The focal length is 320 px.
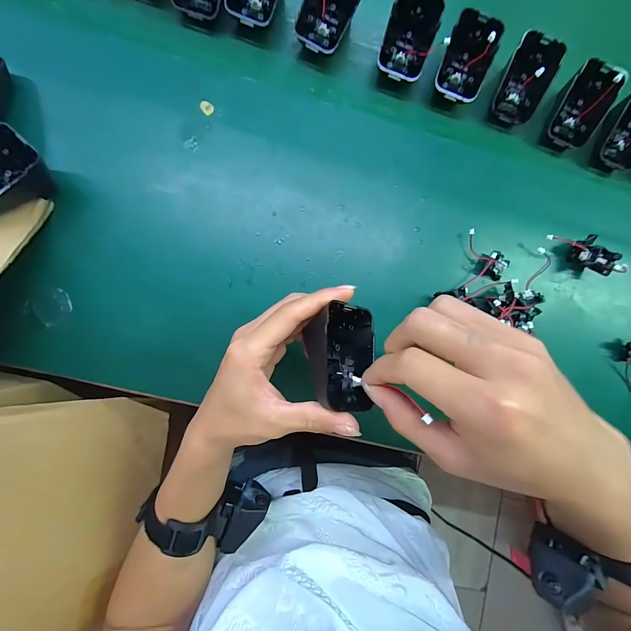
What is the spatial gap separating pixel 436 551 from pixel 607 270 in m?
0.335

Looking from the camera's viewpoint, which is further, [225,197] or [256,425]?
[225,197]

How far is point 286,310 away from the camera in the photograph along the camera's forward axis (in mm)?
209

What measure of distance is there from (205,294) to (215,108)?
0.552 ft

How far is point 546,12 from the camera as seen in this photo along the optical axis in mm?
616

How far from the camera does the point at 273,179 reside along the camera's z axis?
293 mm

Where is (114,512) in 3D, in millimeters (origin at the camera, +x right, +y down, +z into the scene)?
(-188, 185, 301)

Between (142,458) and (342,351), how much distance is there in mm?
240

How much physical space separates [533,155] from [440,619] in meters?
0.447

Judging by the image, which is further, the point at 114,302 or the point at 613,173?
the point at 613,173

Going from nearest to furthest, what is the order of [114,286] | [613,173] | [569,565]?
[569,565], [114,286], [613,173]

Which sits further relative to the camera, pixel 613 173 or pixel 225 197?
pixel 613 173

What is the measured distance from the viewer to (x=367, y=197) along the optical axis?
0.981 feet

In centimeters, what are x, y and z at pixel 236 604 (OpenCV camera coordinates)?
(-6.6, 23.9, 26.7)

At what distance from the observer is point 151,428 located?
1.060 ft

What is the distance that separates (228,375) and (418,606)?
264 millimetres

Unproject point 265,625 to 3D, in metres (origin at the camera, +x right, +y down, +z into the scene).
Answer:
(-0.039, 0.242, 0.251)

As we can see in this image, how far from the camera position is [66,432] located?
261mm

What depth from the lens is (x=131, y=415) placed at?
0.307 meters

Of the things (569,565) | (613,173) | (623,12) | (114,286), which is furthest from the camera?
(623,12)

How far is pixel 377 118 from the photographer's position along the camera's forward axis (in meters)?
0.312

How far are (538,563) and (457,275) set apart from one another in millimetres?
220

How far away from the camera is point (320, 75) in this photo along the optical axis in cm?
31.4
